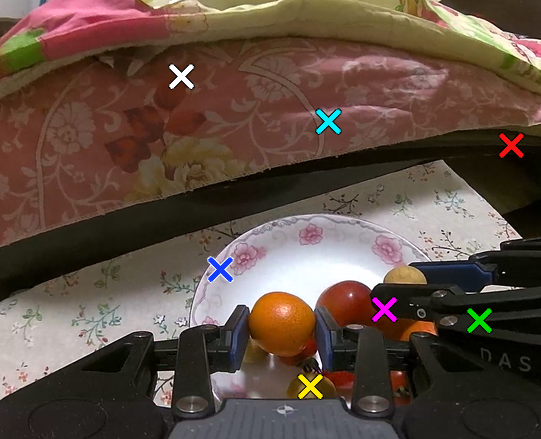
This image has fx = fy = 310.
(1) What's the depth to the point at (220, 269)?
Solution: 21.5 cm.
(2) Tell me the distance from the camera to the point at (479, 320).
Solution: 8.7 cm.
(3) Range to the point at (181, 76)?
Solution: 21.1 cm.
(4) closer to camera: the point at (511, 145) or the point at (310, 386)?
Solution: The point at (310, 386).
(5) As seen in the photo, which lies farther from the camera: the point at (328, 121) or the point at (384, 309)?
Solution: The point at (328, 121).
